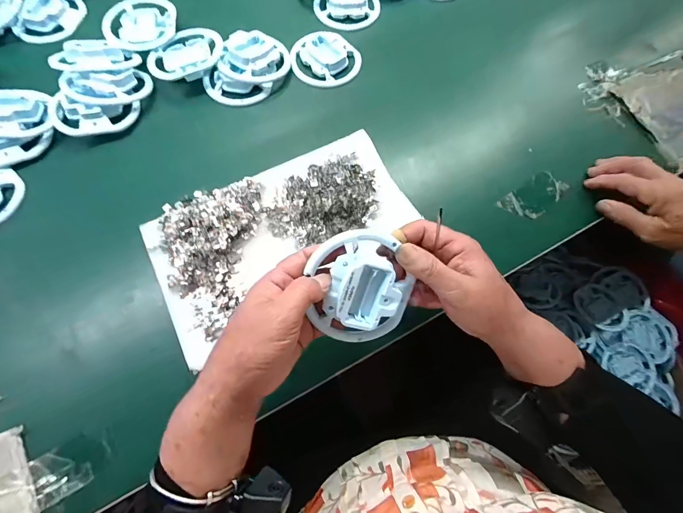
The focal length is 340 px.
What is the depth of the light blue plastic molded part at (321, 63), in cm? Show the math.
Endpoints: (290, 59), (361, 59)
Actual size ≈ 10.4 cm
Size in pixels = 361 - 290 = 71 px
Depth = focal length · actual size / size in pixels = 340 · 10.4 / 71 = 49.8 cm
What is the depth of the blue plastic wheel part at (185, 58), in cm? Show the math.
Endpoints: (155, 78), (218, 33)
Actual size ≈ 10.8 cm
Size in pixels = √((218 - 155)² + (78 - 33)²) = 77 px
Depth = focal length · actual size / size in pixels = 340 · 10.8 / 77 = 47.7 cm
